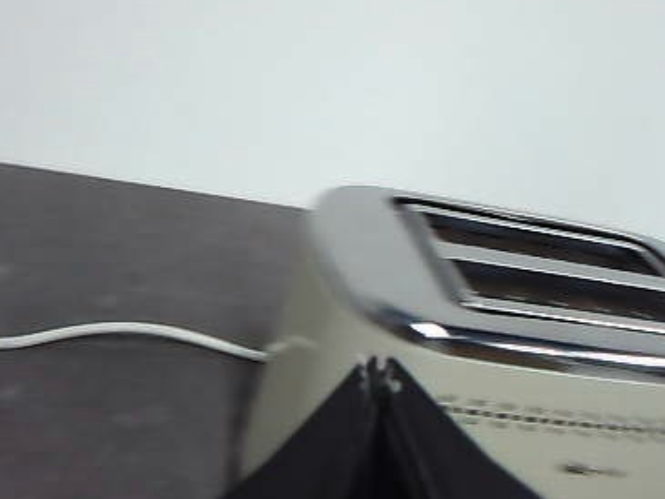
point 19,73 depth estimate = 760 millimeters
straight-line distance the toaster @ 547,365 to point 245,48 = 549 millimeters
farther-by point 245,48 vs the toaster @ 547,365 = 465 millimeters
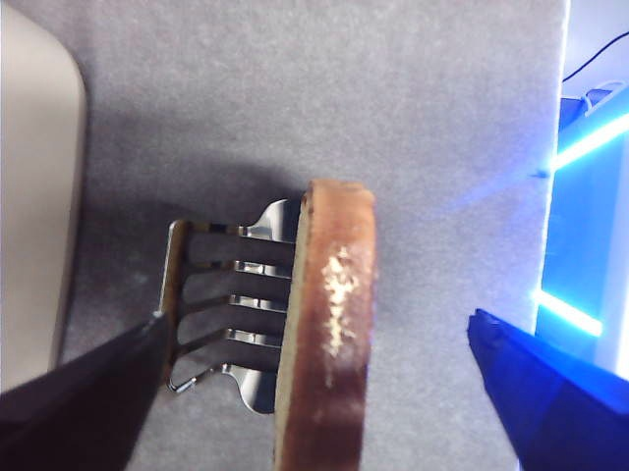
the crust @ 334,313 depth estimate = 93 millimeters
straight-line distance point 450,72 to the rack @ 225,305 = 174 millimeters
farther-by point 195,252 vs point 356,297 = 153 millimeters
